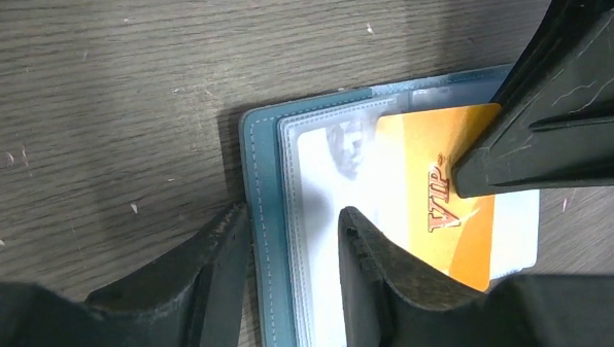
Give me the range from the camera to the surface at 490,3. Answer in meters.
0.200

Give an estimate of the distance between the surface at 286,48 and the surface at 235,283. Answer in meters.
0.078

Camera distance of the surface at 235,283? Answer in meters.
0.119

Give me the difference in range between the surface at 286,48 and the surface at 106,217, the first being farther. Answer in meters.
0.021

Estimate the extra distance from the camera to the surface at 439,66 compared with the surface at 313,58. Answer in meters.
0.035

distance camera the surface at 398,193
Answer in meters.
0.172

